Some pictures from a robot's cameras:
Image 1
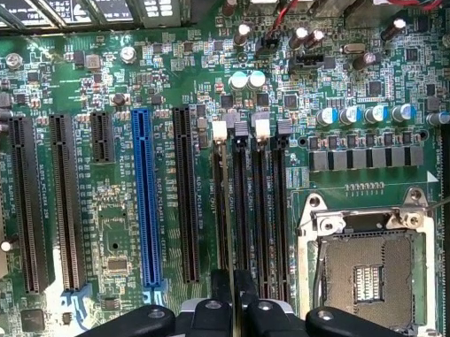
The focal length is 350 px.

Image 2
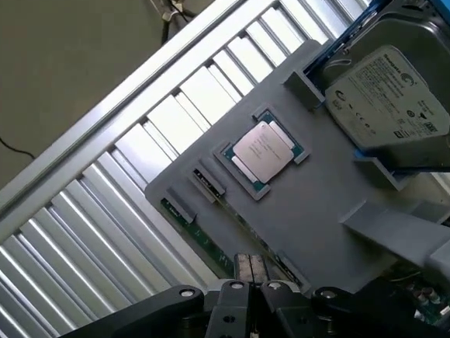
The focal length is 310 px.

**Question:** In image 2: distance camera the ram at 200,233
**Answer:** 26.7 centimeters.

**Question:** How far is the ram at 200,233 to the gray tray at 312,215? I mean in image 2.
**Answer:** 10.3 centimeters.

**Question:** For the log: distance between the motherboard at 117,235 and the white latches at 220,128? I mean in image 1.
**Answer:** 7.8 centimeters.

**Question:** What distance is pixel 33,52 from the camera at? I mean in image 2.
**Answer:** 110.8 centimeters.

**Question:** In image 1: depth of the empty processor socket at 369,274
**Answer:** 19.2 centimeters.

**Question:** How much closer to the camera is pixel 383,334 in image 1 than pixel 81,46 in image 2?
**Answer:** 101.0 centimeters.

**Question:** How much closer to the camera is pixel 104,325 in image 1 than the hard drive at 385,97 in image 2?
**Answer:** 9.5 centimeters.

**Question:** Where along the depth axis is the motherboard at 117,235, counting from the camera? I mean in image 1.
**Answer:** 18.1 centimeters.

